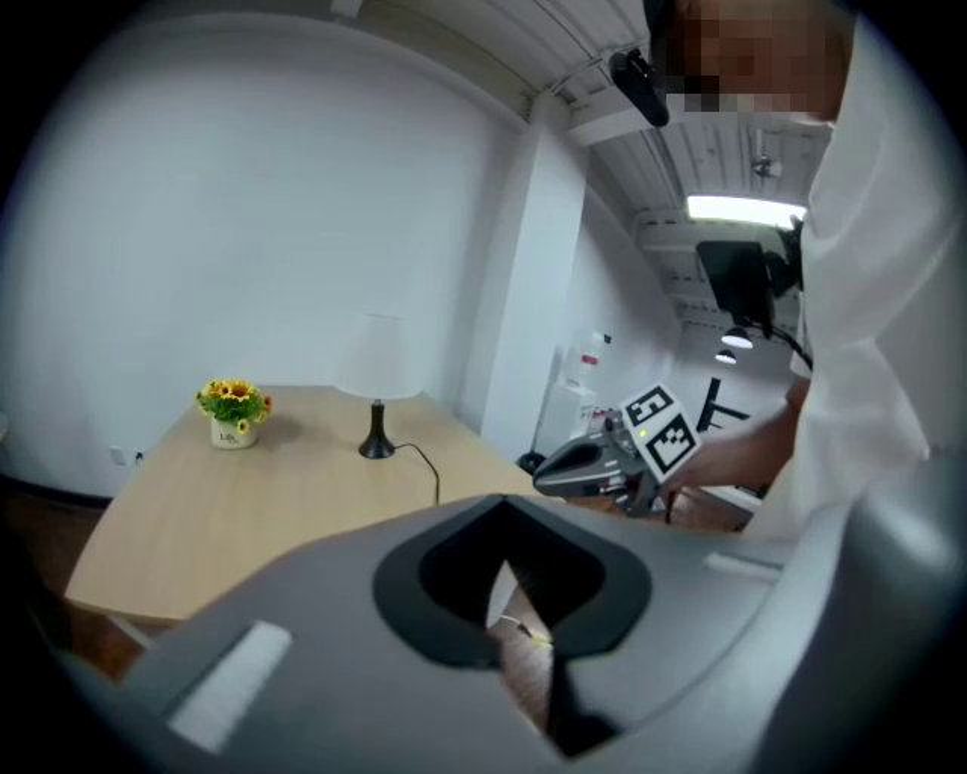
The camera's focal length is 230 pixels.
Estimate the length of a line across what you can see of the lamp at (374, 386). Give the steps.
Actual size ≈ 15.4 cm
Endpoints: (345, 392), (415, 379)
Size in pixels = √((415 − 345)² + (392 − 379)²) = 71 px
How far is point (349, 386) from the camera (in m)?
0.440
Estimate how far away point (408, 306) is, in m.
1.080
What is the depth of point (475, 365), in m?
1.337
